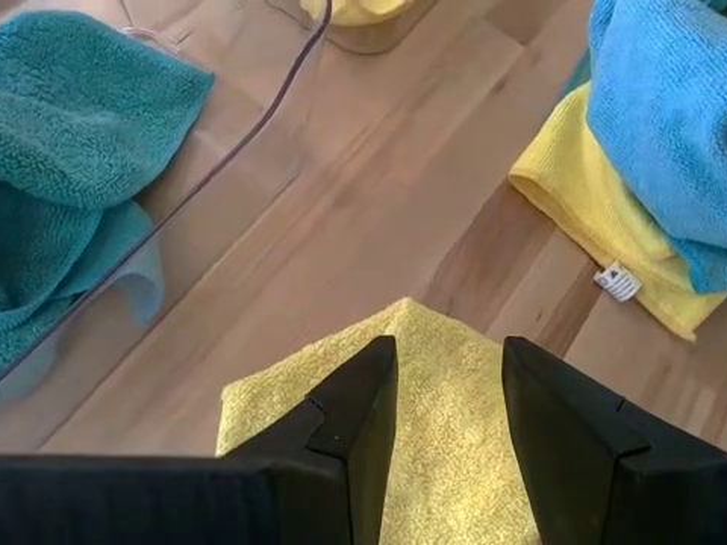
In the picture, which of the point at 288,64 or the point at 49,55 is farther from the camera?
the point at 288,64

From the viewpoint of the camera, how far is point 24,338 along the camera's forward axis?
230 mm

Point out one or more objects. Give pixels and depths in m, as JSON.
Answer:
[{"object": "small white tag", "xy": [618, 283], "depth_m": 0.273}, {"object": "yellow towel", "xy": [612, 227], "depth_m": 0.276}]

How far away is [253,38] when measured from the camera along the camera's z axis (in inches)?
12.50

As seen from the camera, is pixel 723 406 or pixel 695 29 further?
pixel 723 406

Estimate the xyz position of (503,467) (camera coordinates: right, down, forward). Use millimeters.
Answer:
(61, 85, 208)

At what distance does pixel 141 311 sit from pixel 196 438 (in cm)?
6.9

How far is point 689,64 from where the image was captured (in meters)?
0.20

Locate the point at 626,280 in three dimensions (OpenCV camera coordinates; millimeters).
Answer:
(153, 5, 272)

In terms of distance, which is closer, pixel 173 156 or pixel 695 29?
pixel 695 29

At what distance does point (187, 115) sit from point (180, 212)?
5.9 cm

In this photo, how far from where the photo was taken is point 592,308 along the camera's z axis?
0.906 feet

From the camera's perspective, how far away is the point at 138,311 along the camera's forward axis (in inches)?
10.09

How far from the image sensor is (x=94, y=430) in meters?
0.24

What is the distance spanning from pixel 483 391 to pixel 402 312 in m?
0.05

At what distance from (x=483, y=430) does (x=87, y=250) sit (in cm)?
20.0

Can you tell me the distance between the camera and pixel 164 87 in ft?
0.94

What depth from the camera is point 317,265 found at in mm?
272
